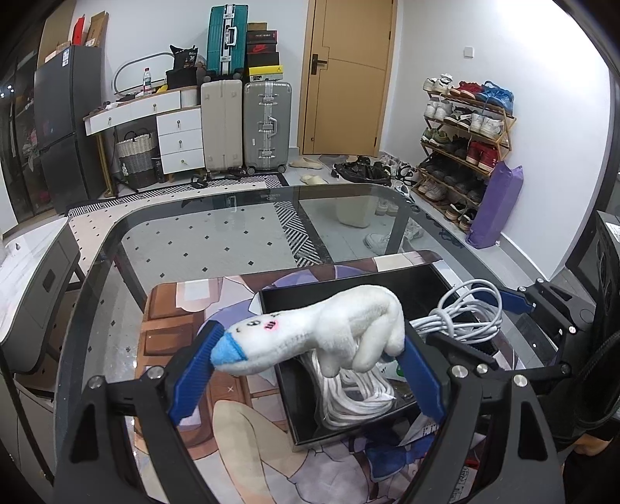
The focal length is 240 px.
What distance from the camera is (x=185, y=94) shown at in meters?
1.215

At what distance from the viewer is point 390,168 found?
1813 mm

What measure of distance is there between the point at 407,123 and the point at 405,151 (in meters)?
0.306

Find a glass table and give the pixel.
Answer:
(202, 217)

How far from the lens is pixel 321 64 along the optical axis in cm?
166.9

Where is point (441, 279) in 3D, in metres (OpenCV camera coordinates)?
(0.133, 0.021, 0.212)

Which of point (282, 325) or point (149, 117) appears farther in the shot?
point (149, 117)

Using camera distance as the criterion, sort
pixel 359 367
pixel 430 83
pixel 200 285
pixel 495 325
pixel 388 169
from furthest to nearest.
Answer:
pixel 388 169
pixel 430 83
pixel 200 285
pixel 495 325
pixel 359 367

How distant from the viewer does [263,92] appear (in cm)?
135.2

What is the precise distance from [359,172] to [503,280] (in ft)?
3.416

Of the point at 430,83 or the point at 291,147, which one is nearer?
the point at 430,83

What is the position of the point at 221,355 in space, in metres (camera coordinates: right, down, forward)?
(-0.035, 0.039, 0.085)

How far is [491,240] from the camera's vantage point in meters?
1.226

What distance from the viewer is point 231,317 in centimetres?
24.5

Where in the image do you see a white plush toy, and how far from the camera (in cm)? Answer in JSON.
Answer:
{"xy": [321, 333], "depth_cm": 9.4}

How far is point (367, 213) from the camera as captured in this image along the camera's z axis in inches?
25.54

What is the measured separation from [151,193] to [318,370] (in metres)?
1.819

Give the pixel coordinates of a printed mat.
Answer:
[186,341]

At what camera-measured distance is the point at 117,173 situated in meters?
1.511

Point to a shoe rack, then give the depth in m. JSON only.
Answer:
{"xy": [464, 147], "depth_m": 1.230}

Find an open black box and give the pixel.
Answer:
[348,283]

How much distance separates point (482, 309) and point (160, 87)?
2.008m
